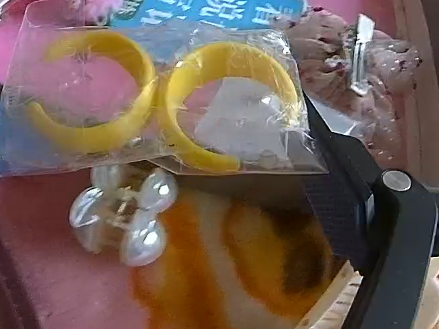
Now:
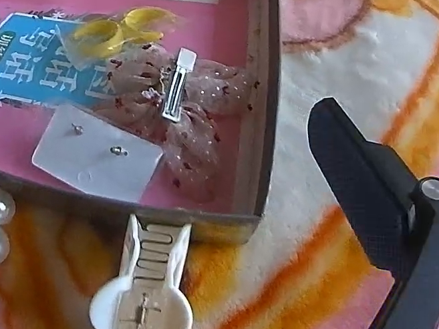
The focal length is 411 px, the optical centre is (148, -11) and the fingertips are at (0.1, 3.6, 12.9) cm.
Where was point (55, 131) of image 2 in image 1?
[226, 99]
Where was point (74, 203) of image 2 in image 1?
[257, 185]
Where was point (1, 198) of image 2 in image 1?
[163, 181]
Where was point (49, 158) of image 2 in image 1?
[218, 131]
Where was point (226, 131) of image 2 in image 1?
[398, 109]
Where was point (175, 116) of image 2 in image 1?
[361, 89]
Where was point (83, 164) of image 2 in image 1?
[263, 139]
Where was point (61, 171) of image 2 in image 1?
[236, 146]
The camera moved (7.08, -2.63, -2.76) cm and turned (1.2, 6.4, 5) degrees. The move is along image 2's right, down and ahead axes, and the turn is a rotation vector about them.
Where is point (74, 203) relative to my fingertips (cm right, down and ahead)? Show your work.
Same point in image 1: (257, 185)
Lens distortion: too large to triangulate
Depth by eye ≈ 17.1 cm
Right of the camera ≈ -3.4 cm
Down from the camera ≈ 10.0 cm
Offset = (right, down, depth) - fingertips = (-3.4, 10.0, 17.1) - (0.1, 3.6, 12.9) = (-3.5, 6.4, 4.2) cm
Between the fingers? no
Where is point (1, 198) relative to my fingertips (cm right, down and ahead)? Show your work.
Same point in image 1: (163, 181)
Lens distortion: too large to triangulate
Depth by eye ≈ 17.9 cm
Right of the camera ≈ -7.4 cm
Down from the camera ≈ 10.6 cm
Offset = (right, down, depth) - fingertips = (-7.4, 10.6, 17.9) - (0.1, 3.6, 12.9) = (-7.5, 7.0, 5.0) cm
Between the fingers? no
